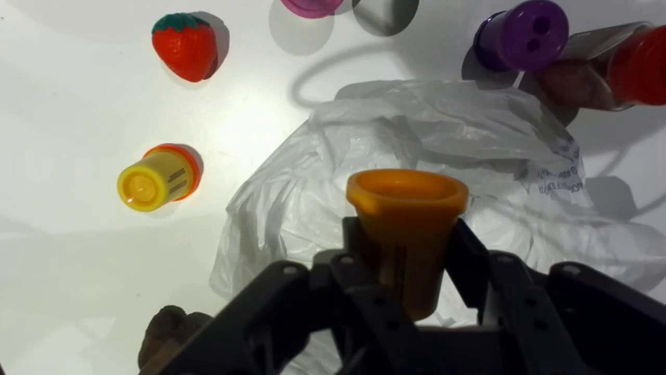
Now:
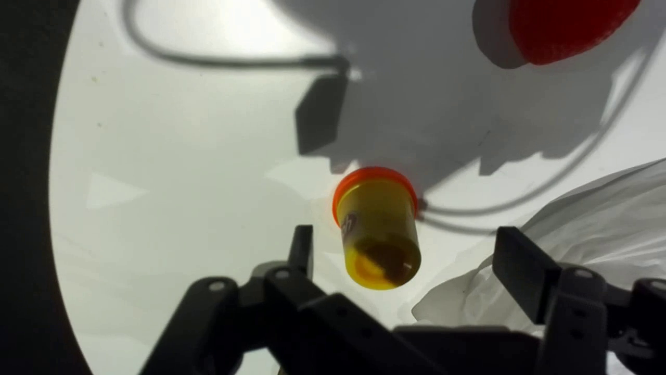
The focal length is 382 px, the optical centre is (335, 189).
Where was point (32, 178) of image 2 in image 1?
out of view
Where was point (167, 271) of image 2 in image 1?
[45, 275]
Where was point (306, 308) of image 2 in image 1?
on the gripper
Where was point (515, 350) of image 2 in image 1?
on the gripper
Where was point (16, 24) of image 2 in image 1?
out of view
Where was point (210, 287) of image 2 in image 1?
on the gripper
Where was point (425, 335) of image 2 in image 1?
on the gripper
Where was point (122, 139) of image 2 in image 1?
out of view
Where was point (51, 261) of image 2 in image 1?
out of view
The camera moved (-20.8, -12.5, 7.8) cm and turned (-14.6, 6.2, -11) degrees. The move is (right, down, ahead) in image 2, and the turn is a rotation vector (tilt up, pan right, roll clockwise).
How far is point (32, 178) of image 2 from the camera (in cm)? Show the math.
Same point in image 1: out of view, so can't triangulate
Depth by eye ≈ 22.8 cm
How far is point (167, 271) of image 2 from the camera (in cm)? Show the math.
Same point in image 1: (45, 275)
Lens distortion: small
Without the rotation = (45, 275) rotated by (14.6, -6.2, 11) degrees = (-27, 114)
Disparity in x = -27 − 167 = -194 px
Pixels from centre = -27 − 335 = -362 px
Depth = (focal length × move right − pixels from centre × move ahead) ÷ disparity = (382 × (-20.8) − (-362) × 7.8) ÷ (-194) = (-7945.6 − (-2823.6)) ÷ (-194) = -5122 ÷ (-194) = 26.4 cm
